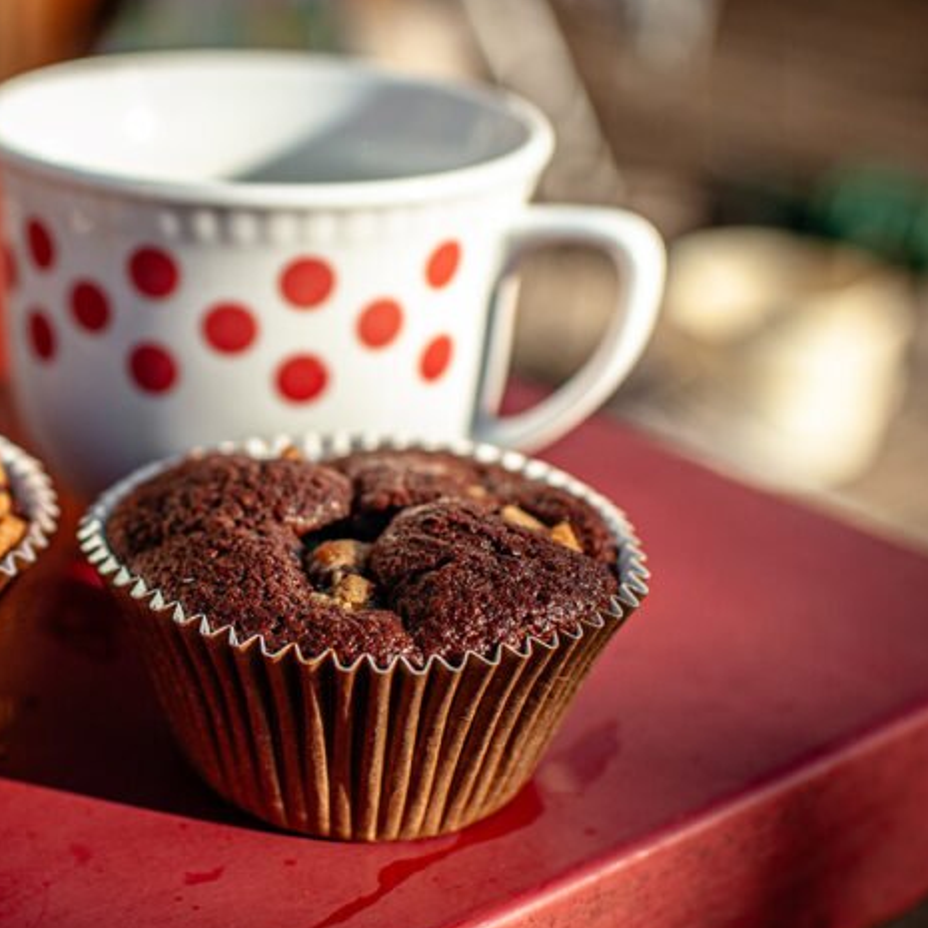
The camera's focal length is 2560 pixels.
Give me the depth of the white ceramic mug. (in centimetres) A rough figure will do.
37 cm
Give me the range from the camera to the chocolate muffin @ column 370, row 549. (in centimetres) A rough figure will do.
35 cm
Please report the distance between the lens and point column 416, row 783. (in centimetres) A rough figure will do.
33 cm
Compute the depth of point column 795, row 797 in camera coordinates. (in centimetres) A rough figure will do.
34 cm
How far apart, point to point, are the white ceramic mug @ column 282, row 256 and point column 795, row 797? (in centimetres) A rough figure will do.
10 cm
Using depth, how far is point column 416, row 783 from the chocolate muffin @ column 370, row 549? (in centimetres) A rough figure will do.
3 cm
So how far away from us is point column 76, row 897 in this picture? (in centimetres) A rough figure will do.
32 cm
Please tell me the depth of point column 841, row 649 as seen from the camera. (in centimetres) A rough figure will do.
38 cm
